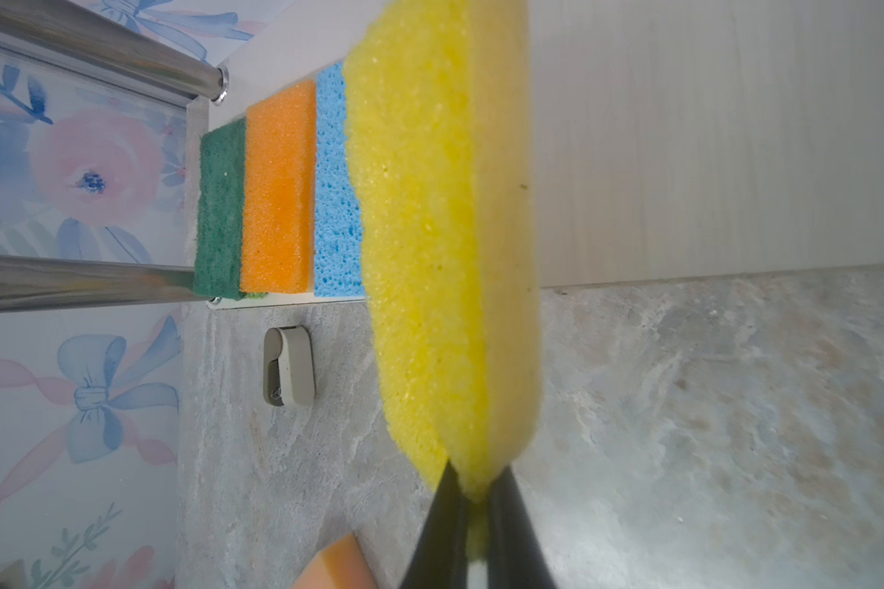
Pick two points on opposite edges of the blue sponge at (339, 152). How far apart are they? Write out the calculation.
Real size ≈ 12.0 cm
Opposite edges: (339, 62), (339, 296)
Size in the image = 296 - 62 = 234 px
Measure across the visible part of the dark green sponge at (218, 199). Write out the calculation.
Real size ≈ 11.5 cm
Opposite edges: (217, 296), (220, 126)
Size in the image = sqrt((220 - 217)^2 + (296 - 126)^2) = 170 px
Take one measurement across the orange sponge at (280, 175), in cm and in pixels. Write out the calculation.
Real size ≈ 11.5 cm
Opposite edges: (276, 292), (283, 90)
Size in the image = sqrt((283 - 276)^2 + (292 - 90)^2) = 202 px
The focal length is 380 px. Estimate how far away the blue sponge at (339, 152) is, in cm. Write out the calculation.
Distance from the camera = focal length * real size / size in the image = 380 * 12.0 / 234 = 19.5 cm
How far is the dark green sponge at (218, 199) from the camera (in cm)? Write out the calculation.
Distance from the camera = focal length * real size / size in the image = 380 * 11.5 / 170 = 25.7 cm
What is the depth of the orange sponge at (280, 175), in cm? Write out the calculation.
Distance from the camera = focal length * real size / size in the image = 380 * 11.5 / 202 = 21.6 cm
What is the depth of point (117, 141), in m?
0.510
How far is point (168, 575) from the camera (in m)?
0.513
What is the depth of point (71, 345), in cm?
45.6
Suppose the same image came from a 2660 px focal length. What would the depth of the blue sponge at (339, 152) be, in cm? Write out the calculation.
Distance from the camera = focal length * real size / size in the image = 2660 * 12.0 / 234 = 136.4 cm
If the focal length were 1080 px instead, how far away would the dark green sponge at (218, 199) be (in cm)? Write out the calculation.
Distance from the camera = focal length * real size / size in the image = 1080 * 11.5 / 170 = 73.1 cm
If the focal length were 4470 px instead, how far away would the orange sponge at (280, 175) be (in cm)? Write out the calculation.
Distance from the camera = focal length * real size / size in the image = 4470 * 11.5 / 202 = 254.5 cm
